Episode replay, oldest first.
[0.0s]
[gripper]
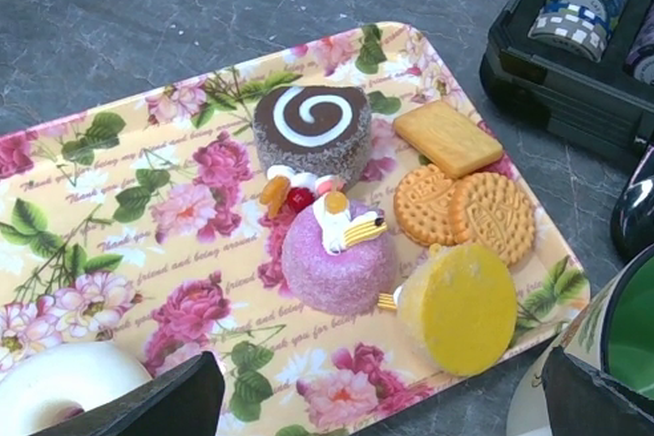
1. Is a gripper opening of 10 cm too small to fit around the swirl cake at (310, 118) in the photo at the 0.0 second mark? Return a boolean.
False
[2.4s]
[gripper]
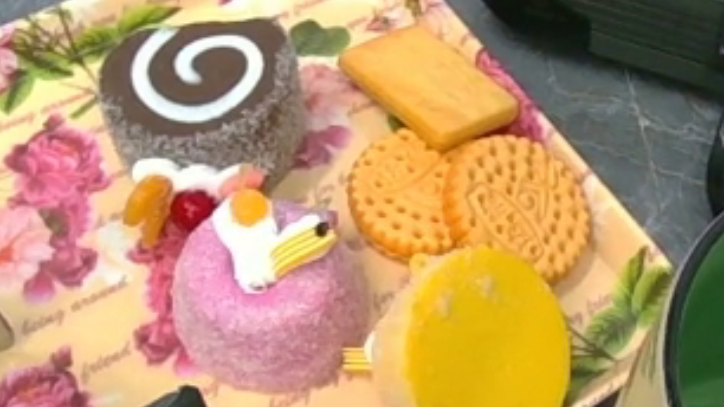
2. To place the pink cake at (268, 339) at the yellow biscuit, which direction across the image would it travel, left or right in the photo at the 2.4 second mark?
right
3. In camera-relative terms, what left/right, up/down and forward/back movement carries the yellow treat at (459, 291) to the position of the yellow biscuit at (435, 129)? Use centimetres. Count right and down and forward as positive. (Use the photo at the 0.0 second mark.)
[-0.4, -8.8, 6.6]
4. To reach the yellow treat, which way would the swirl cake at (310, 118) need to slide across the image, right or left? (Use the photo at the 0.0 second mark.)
right
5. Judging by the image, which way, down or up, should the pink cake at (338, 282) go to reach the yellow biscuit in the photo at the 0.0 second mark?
up
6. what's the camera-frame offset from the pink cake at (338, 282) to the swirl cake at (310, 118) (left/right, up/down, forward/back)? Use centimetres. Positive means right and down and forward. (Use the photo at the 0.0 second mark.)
[-1.6, -8.0, 2.3]
